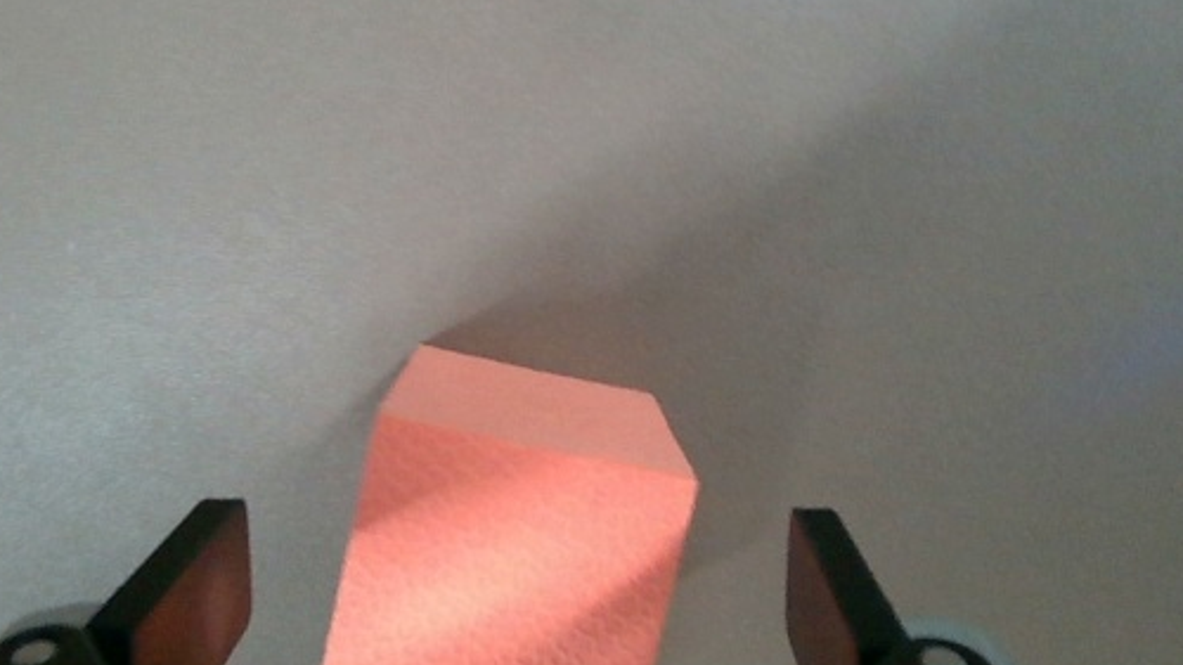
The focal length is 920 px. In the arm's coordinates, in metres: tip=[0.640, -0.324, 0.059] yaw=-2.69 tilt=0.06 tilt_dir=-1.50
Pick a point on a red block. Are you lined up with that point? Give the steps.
Red block: at (521, 507)
Where the gripper would land: (520, 549)
Offset right in the picture ≈ 0.000 m
Offset up in the picture ≈ 0.008 m
Picture right, in the arm's axes = (cos(yaw), sin(yaw)) = (cos(-2.69), sin(-2.69)) = (-0.900, -0.436)
Picture up, in the arm's axes = (-sin(yaw), cos(yaw)) = (0.436, -0.900)
Move = offset right · picture right + offset up · picture up = 0.000 · (-0.900, -0.436) + 0.008 · (0.436, -0.900) = (0.003, -0.007) m
Goal = tip + move = (0.640, -0.324) + (0.003, -0.007) = (0.643, -0.331) m
Length of the move = √(0.003² + (-0.007)²) = 0.008 m
Lined up (within 0.02 m)? 0.008 < 0.02, so yes
